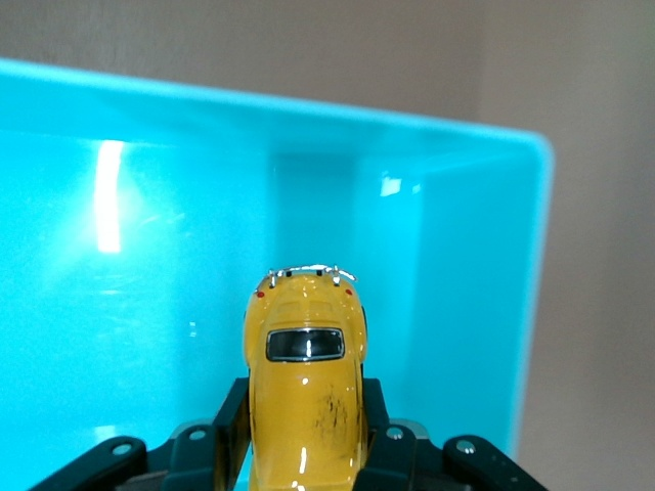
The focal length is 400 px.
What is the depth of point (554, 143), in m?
0.305
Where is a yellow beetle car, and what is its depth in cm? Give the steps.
Position in the image: (305, 319)
Endpoints: (250, 378), (362, 377)
Size in pixels = sqrt((362 - 250)^2 + (378 - 377)^2) = 112 px
True size ≈ 3.8 cm
Distance = focal length * true size / size in pixels = 400 * 3.8 / 112 = 13.6 cm
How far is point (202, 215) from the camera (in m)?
0.230
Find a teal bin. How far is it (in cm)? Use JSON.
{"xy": [154, 196], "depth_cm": 22.0}
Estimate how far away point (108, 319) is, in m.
0.225
